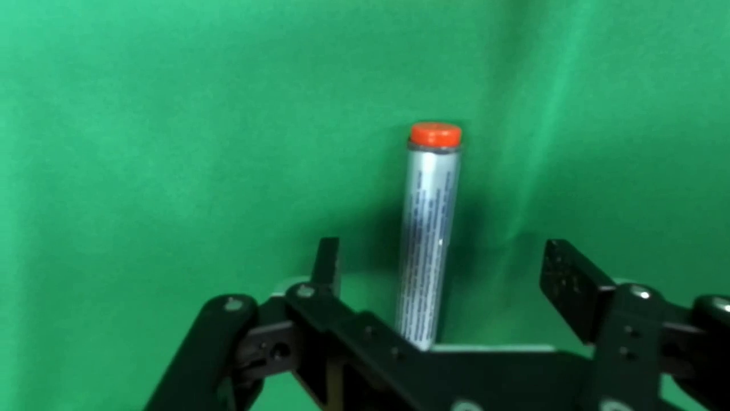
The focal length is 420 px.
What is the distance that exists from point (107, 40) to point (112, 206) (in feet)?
0.198

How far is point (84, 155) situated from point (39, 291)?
6.7cm

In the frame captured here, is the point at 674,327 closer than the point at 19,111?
Yes

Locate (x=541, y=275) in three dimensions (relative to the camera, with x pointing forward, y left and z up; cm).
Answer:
(16.5, -6.9, -2.7)

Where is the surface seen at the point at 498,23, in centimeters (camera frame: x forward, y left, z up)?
(13.9, -4.4, 6.1)

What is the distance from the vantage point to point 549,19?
0.139 m

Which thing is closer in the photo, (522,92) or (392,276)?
(522,92)

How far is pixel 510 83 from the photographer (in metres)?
0.146

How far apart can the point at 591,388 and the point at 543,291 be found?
0.305ft

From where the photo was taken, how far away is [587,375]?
77mm

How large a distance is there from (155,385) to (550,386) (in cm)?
17.9

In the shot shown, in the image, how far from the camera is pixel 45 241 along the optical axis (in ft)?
0.546

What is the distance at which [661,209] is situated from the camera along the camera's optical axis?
164 mm

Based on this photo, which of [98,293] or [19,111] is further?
[98,293]

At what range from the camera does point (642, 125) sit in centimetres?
15.2

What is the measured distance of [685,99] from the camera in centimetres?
14.9

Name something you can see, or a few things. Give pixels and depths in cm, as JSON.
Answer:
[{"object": "marker", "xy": [429, 229], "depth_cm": 14.7}]

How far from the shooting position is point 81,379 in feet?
0.630
